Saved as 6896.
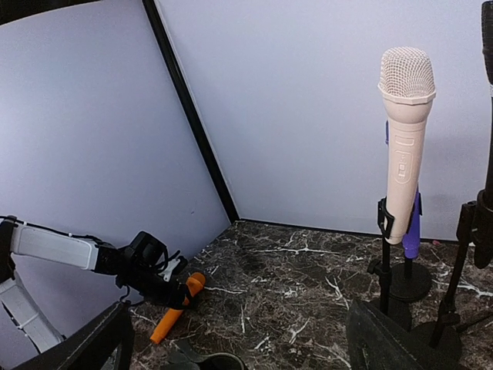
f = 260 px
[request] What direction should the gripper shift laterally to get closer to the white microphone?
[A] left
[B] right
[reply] [B] right
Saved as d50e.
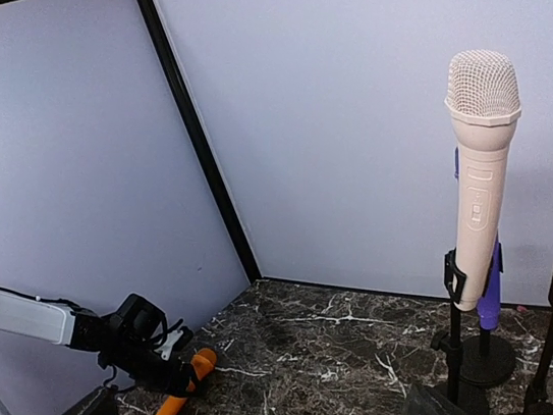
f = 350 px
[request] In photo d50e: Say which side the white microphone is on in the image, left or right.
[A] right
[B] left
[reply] [A] right
